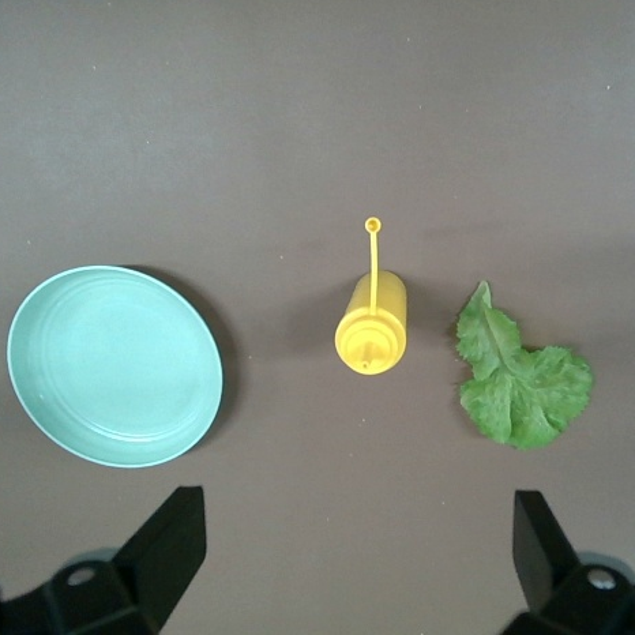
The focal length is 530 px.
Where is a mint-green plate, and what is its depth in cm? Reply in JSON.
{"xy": [115, 365], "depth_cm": 50.2}
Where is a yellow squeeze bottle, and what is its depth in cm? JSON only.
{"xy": [372, 329], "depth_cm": 33.9}
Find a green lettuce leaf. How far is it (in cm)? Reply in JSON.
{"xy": [523, 395], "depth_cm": 49.8}
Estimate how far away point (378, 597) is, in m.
0.571
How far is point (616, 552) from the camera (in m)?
0.552
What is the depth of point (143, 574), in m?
0.114
